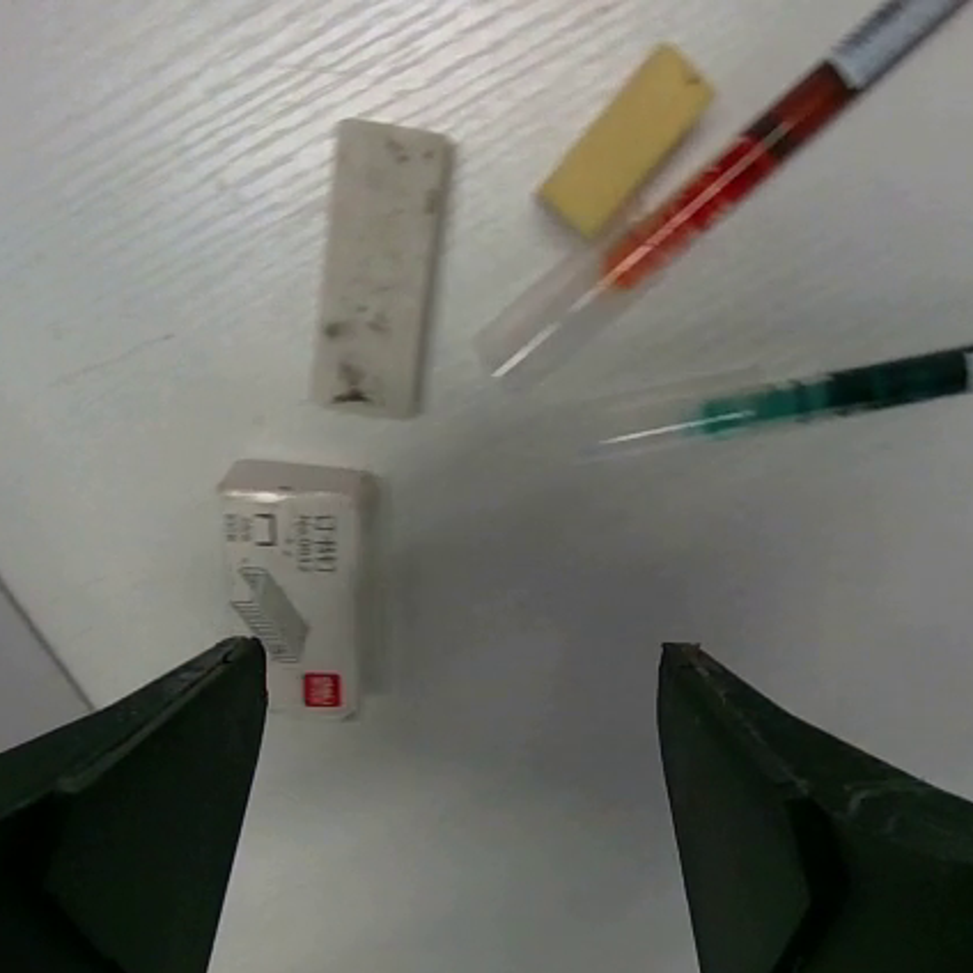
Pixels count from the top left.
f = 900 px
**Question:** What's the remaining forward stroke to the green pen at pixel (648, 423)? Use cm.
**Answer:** 6.2 cm ahead.

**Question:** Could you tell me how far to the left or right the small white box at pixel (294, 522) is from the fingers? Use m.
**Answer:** For the small white box at pixel (294, 522): 0.036 m left.

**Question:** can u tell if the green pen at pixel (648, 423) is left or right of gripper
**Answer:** Easy: right.

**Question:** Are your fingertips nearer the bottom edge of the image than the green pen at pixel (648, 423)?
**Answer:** Yes.

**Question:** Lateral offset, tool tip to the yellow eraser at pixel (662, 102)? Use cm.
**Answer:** Best guess: 3.4 cm right.

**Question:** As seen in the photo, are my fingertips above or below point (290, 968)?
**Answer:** The fingertips appear above point (290, 968) in the photo.

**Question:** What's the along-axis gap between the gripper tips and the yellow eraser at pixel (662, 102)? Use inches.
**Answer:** About 2.9 in.

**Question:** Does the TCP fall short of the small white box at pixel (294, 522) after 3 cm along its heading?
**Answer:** Yes.

